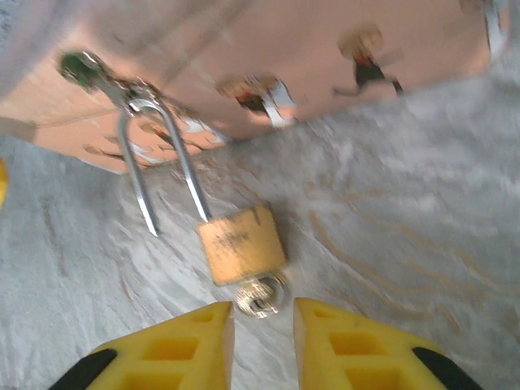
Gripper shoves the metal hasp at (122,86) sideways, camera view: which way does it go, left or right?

Left

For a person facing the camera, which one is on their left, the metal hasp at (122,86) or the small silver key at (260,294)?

The small silver key

